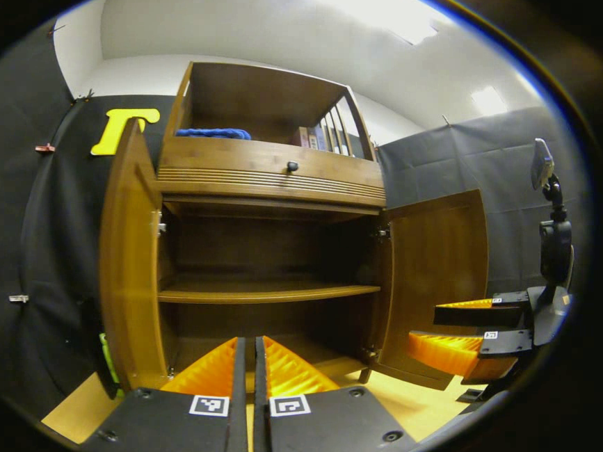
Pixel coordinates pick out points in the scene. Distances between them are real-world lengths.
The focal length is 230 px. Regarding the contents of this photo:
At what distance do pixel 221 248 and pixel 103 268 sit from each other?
0.66 meters

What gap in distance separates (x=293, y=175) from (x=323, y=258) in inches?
18.58

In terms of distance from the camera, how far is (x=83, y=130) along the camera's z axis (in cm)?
55.2

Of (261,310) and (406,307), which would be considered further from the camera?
(261,310)

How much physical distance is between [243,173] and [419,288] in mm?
492

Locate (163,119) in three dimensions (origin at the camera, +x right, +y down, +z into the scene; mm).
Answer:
(-622, -607, 807)

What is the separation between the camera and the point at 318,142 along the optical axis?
2.781 ft

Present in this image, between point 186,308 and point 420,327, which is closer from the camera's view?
point 420,327

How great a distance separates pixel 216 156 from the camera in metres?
0.43

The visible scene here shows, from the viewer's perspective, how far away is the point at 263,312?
0.81m

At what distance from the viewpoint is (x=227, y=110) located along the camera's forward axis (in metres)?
0.80

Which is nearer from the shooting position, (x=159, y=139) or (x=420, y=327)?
(x=420, y=327)

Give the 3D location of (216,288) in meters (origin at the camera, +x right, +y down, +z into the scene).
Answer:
(-0.191, 0.167, 0.468)

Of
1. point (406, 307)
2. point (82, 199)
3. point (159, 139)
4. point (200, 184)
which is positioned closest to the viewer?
point (200, 184)

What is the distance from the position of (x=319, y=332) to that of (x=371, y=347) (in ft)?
1.13

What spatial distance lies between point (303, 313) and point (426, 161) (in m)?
1.22

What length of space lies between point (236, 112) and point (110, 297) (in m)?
0.96

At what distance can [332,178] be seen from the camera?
0.53m

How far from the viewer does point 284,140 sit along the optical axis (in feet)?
3.04

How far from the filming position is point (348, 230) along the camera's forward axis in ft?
2.37

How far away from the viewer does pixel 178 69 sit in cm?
95.2

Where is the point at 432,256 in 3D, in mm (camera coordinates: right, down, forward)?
(300, 72, 433)

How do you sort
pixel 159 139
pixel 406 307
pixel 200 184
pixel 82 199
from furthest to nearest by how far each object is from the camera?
pixel 159 139 → pixel 82 199 → pixel 406 307 → pixel 200 184
